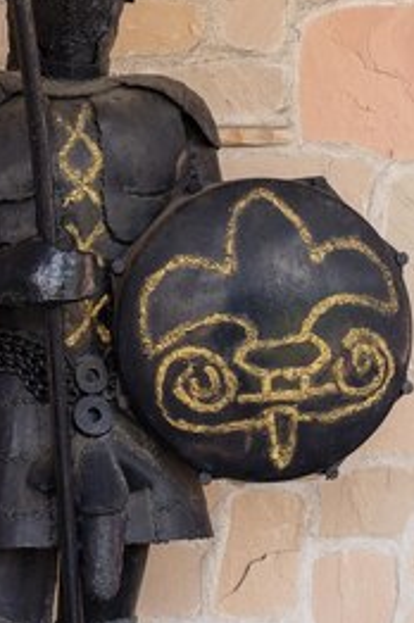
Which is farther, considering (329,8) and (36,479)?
(329,8)

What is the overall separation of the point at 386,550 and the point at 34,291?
104cm

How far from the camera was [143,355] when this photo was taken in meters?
2.62

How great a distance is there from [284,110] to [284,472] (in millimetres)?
774

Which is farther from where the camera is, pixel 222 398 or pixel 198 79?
pixel 198 79

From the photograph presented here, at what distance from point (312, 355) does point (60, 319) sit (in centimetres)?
37

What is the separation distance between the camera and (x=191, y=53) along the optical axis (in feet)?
10.5

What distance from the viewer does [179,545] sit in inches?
129

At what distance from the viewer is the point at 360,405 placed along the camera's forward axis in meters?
2.69

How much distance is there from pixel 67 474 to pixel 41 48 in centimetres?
64

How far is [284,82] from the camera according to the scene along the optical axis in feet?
10.5

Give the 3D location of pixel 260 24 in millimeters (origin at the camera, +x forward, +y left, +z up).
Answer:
(3196, -93, 498)

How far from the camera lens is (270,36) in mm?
3198

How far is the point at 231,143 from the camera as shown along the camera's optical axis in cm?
319

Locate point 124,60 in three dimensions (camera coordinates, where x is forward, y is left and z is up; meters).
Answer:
(3.19, 0.14, 0.44)

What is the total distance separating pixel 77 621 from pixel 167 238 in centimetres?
57

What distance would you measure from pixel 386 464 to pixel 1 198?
3.11 ft

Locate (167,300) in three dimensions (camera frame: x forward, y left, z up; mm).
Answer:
(2622, 56, 15)

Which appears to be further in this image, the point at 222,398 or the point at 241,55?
the point at 241,55

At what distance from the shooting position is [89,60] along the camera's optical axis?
2748 millimetres

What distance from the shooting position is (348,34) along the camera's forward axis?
3198 millimetres
